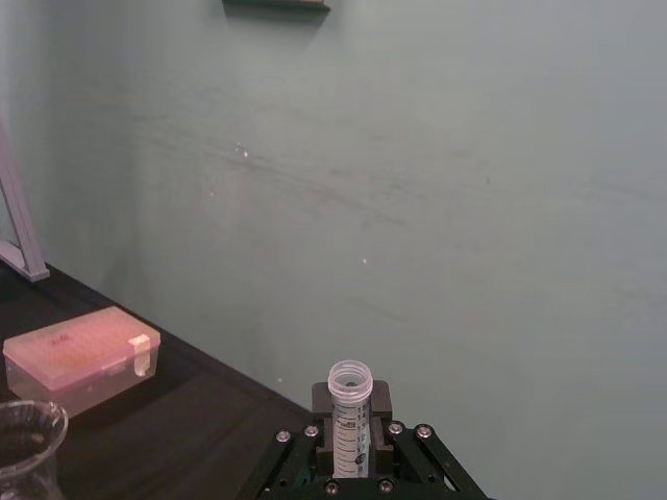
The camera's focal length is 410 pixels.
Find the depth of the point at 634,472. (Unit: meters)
I'd estimate 0.634 meters.
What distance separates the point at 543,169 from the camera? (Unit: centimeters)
Approximately 60.3 centimeters.
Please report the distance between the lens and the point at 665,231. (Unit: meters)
Roughly 0.547 meters from the viewpoint.
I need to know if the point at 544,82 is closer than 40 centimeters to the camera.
no
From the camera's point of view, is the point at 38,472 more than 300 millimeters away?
no
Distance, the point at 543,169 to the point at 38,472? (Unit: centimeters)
About 65.1 centimeters, straight-line.
